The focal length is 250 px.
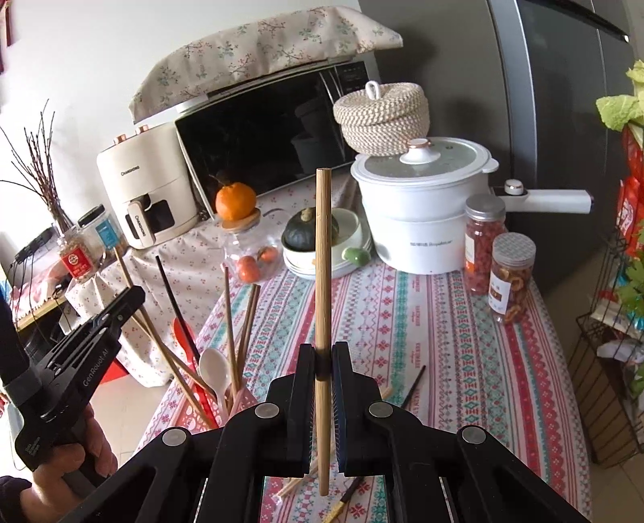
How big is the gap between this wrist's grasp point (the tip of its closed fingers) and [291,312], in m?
0.386

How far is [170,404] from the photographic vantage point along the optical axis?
394 mm

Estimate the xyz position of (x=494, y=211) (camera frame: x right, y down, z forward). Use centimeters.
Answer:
(22.8, -7.8, 33.4)

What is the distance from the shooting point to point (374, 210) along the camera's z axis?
46.5cm

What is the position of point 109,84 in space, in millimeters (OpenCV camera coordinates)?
(-703, -612, 614)

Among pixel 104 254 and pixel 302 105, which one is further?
pixel 104 254

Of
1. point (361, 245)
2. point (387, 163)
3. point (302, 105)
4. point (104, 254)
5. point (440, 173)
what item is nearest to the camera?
point (440, 173)

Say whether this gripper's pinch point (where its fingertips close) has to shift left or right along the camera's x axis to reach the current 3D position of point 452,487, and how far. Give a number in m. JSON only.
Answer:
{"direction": "right", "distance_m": 0.035}

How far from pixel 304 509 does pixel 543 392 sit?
0.311m

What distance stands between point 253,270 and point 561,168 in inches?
30.48

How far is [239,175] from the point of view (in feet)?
2.073

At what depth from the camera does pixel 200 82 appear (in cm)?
46.7

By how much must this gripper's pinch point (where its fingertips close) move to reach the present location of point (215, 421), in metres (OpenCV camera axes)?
(-0.129, 0.144, 0.168)

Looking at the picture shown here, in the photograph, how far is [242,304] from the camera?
559mm

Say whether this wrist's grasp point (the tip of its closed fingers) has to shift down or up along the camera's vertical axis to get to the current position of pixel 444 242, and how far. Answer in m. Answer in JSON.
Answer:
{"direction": "up", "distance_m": 0.080}

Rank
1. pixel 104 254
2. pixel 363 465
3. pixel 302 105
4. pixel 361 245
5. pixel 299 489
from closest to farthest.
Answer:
1. pixel 363 465
2. pixel 299 489
3. pixel 361 245
4. pixel 302 105
5. pixel 104 254

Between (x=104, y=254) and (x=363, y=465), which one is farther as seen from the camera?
(x=104, y=254)

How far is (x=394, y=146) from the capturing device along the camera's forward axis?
46.5 cm

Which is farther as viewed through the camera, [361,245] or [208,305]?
[208,305]

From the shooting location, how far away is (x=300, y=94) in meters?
0.576

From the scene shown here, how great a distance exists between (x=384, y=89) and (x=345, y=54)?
0.157m

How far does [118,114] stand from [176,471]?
41.57 inches

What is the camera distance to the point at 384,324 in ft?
1.425

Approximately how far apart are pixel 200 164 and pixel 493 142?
0.677 metres

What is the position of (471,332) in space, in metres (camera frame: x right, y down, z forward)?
(0.214, 0.089, 0.373)

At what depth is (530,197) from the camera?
1.313 ft

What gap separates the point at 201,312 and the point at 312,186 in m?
0.488
